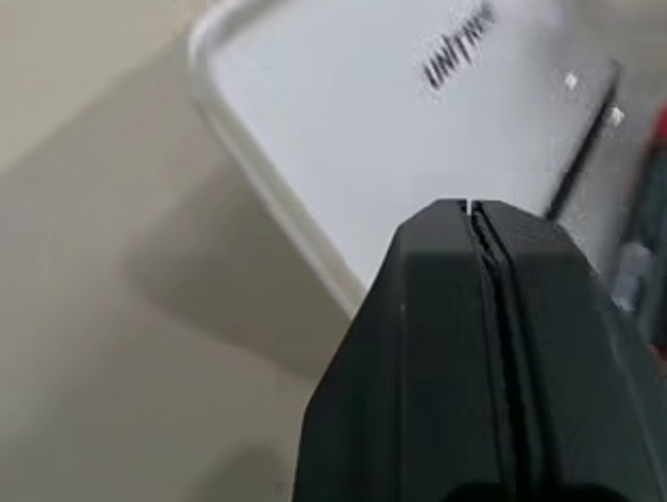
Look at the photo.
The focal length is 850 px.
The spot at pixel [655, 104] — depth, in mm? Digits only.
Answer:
289
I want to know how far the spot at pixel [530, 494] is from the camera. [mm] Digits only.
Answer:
61
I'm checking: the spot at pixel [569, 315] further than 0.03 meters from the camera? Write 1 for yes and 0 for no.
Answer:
1
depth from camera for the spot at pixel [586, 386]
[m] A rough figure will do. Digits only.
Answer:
0.06
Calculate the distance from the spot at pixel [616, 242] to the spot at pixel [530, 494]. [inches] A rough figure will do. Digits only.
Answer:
7
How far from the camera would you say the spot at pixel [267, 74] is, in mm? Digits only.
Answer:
183
